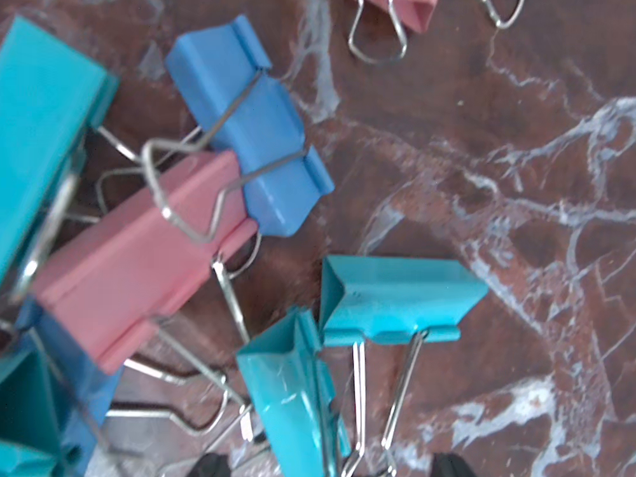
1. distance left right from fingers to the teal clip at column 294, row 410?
Left by 1.0 cm
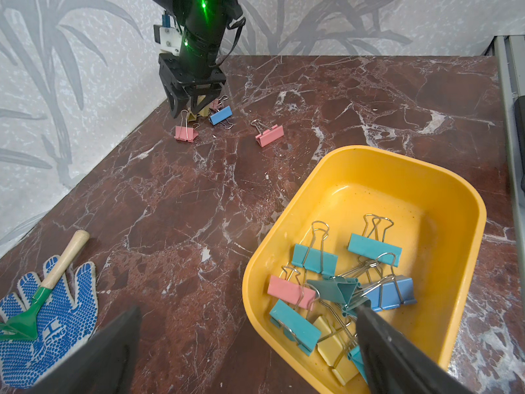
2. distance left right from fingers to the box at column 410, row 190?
Right by 20.7 cm
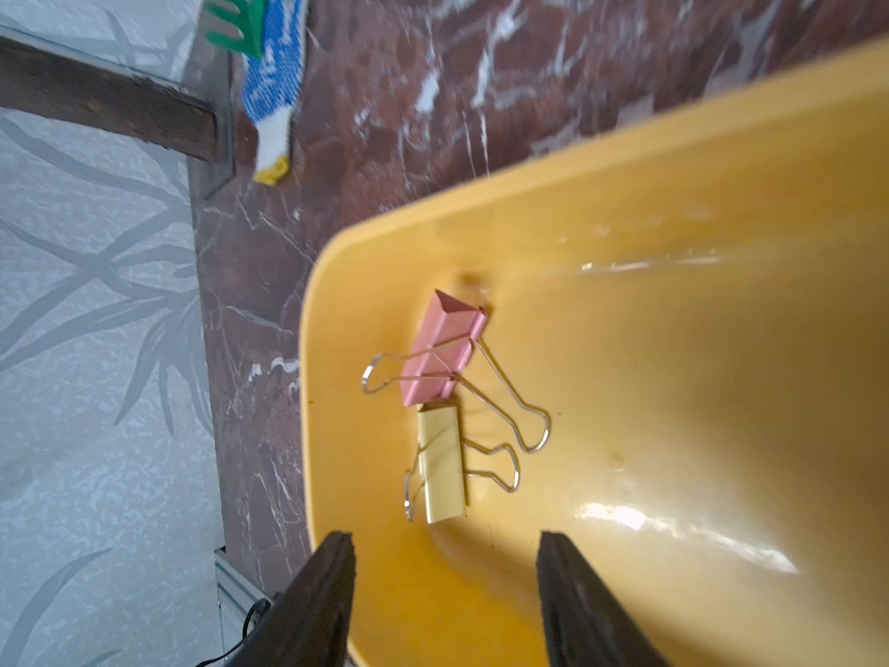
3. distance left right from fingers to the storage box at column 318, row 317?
Left by 5.8 cm
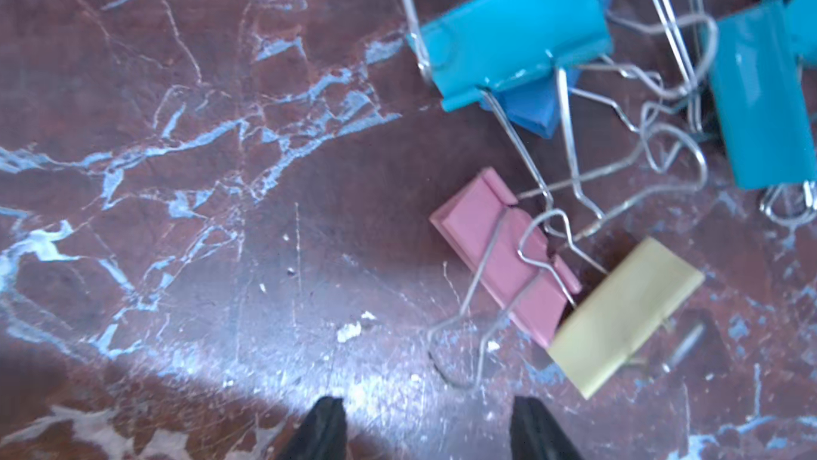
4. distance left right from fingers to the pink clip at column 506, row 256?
Right by 2.5 cm
